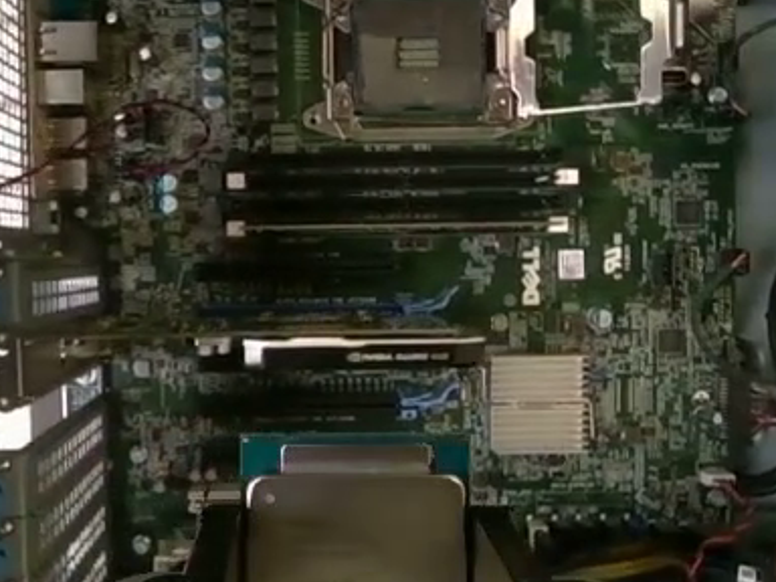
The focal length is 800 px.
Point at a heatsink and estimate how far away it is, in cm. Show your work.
Location: (536, 405)
Opposite edges: (490, 406), (587, 402)
Span in the image = √((587 − 490)² + (406 − 402)²) = 97 px
Actual span ≈ 4.4 cm
Distance = focal length × actual span / span in the image = 800 × 4.4 / 97 = 36.3 cm
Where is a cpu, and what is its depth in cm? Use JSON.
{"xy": [352, 572], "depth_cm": 15.6}
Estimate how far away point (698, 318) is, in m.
0.357
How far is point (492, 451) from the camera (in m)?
0.366
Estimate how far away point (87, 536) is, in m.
0.331
